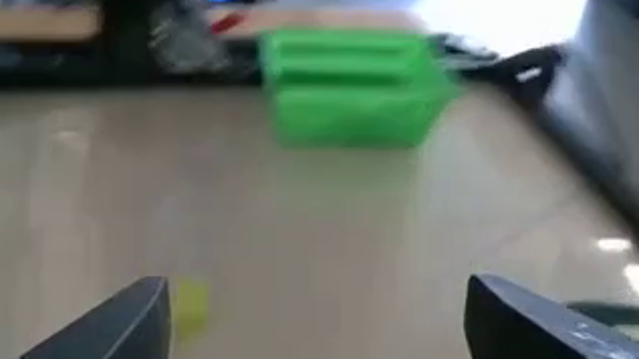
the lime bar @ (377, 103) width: 0.15 m.
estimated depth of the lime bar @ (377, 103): 0.52 m.
